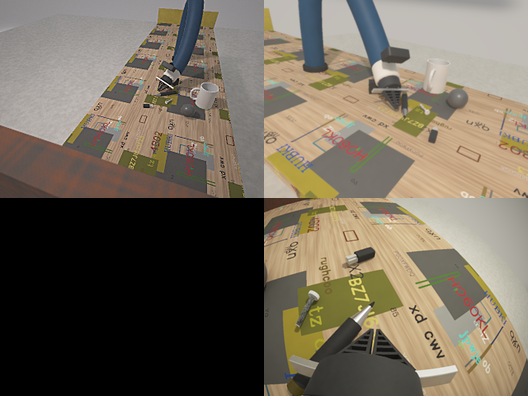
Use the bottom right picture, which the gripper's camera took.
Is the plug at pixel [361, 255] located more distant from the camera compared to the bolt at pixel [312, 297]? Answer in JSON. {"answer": true}
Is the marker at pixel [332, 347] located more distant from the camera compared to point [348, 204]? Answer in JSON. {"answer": false}
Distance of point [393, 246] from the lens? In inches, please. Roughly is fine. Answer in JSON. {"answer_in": 9}
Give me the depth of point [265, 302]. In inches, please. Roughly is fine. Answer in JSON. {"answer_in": 4}
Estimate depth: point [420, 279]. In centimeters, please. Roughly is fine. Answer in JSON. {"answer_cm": 19}
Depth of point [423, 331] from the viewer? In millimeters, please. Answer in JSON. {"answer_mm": 144}
